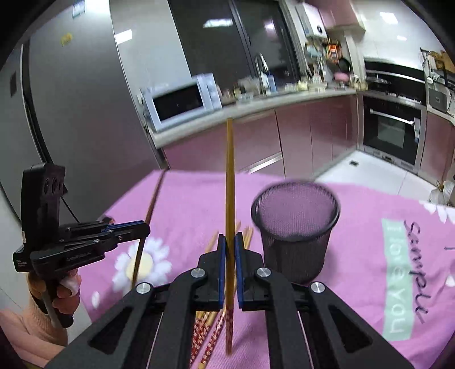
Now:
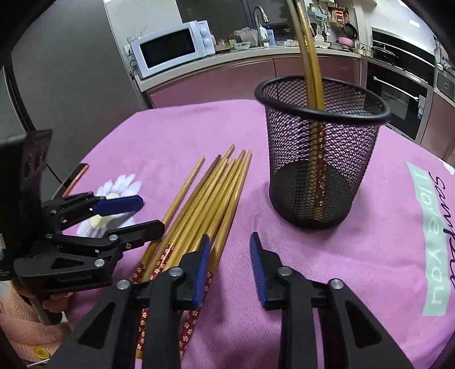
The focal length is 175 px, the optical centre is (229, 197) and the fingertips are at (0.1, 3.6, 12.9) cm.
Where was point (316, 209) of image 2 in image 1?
[293, 272]
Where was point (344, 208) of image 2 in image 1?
[316, 267]
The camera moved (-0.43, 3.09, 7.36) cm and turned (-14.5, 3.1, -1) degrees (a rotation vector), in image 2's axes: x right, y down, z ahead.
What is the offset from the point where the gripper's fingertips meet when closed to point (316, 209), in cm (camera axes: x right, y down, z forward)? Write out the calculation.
In image 1: (293, 272)
Lens distortion: significant, but it mostly cancels in the depth
Corrected for the turn = (293, 272) rotated by (14.5, -3.1, 1) degrees = (278, 224)
Disparity in x = 278 - 316 = -38 px
Pixels from centre = 278 - 229 = 49 px
Depth = (focal length * move right - pixels from centre * move ahead) / disparity = (175 * (-0.43) - 49 * 7.36) / (-38) = (-75.25 - 360.64) / (-38) = -435.89 / (-38) = 11.5 cm
Right of the camera ~ 6.3 cm
Down from the camera ~ 0.8 cm
Offset = (right, down, depth) - fingertips = (6.3, 0.8, 11.5) - (0.1, 3.6, 12.9) = (6.2, -2.8, -1.4) cm
Between the fingers? no
